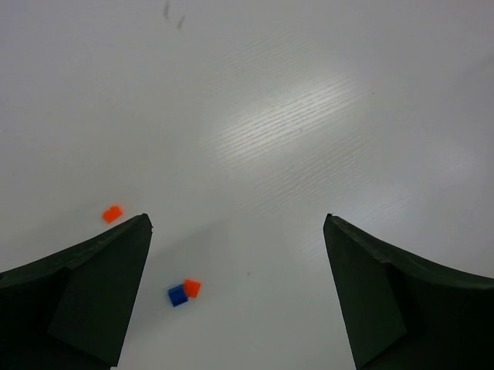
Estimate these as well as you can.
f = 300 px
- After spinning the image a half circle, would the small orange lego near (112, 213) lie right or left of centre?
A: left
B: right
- B
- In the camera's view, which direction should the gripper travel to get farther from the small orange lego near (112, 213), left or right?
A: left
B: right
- B
